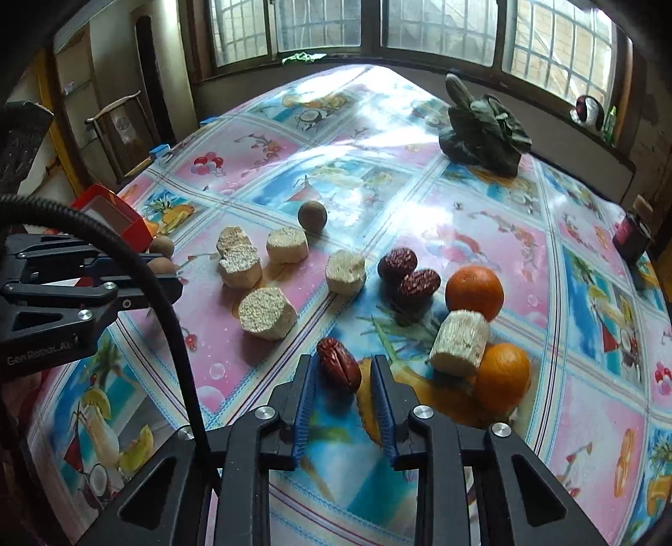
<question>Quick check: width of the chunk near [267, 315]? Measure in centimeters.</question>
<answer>About 3 cm</answer>
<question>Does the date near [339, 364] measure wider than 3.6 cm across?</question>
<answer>No</answer>
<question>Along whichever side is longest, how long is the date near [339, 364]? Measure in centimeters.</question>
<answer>About 3 cm</answer>
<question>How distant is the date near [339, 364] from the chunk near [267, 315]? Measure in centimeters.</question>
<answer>About 4 cm</answer>
